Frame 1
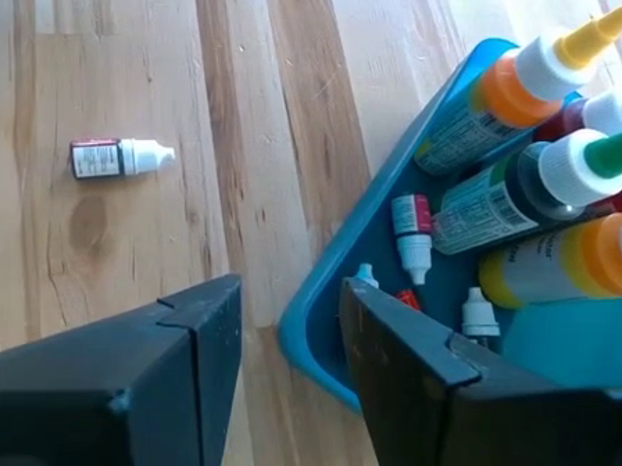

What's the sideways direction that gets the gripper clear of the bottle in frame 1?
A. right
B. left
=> B.
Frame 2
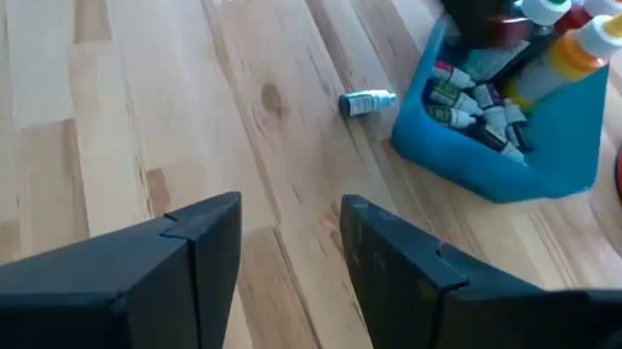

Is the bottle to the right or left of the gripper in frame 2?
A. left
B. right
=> B.
